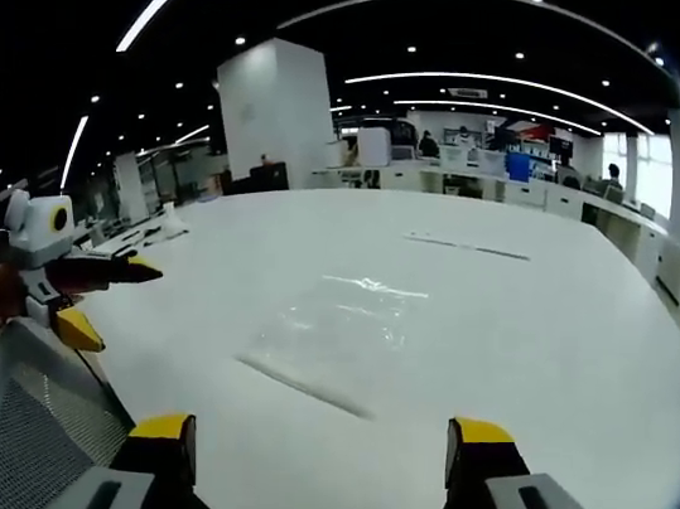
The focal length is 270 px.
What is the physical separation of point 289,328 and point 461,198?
0.962 m

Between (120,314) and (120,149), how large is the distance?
254.22 inches

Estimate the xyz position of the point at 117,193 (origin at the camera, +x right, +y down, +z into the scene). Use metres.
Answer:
(-4.933, -1.611, 4.370)

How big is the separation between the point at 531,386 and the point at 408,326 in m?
0.166

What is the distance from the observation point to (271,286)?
1.387 ft

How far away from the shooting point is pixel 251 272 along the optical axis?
47.7cm

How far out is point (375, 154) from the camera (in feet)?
7.656

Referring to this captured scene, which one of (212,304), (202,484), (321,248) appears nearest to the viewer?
(202,484)

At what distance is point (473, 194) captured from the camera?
13.688ft

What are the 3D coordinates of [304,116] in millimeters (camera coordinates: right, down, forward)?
(-352, -1522, 2612)

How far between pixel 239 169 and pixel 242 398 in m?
3.200

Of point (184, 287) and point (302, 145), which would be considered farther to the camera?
point (302, 145)

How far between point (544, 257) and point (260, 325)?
0.590m

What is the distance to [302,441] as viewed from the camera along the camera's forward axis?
0.567 ft

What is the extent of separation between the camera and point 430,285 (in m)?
0.392

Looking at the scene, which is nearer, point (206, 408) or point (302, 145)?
point (206, 408)

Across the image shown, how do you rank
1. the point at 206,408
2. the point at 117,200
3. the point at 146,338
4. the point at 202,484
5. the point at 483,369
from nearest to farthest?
the point at 202,484 < the point at 206,408 < the point at 483,369 < the point at 146,338 < the point at 117,200

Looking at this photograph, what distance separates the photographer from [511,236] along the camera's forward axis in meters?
0.591

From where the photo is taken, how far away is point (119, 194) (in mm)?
4400

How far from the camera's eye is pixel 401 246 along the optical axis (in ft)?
1.794

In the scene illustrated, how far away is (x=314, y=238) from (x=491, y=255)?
1.309 feet

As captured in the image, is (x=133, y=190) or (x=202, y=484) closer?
(x=202, y=484)

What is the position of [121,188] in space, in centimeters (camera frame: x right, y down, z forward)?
(-487.1, -173.1, 443.0)
